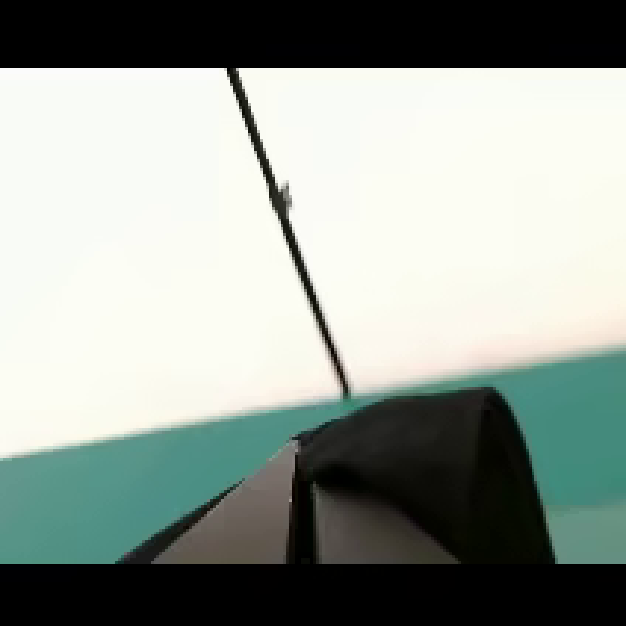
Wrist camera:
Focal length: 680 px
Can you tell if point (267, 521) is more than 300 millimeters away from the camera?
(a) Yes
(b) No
b
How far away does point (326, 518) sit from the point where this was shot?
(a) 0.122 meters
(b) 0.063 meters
a
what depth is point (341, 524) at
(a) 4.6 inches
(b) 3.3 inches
a
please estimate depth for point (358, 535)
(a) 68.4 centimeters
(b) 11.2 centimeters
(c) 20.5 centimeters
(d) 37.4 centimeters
b
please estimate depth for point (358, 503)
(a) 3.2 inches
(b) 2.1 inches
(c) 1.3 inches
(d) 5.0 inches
d
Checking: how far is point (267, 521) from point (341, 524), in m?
0.013 meters.
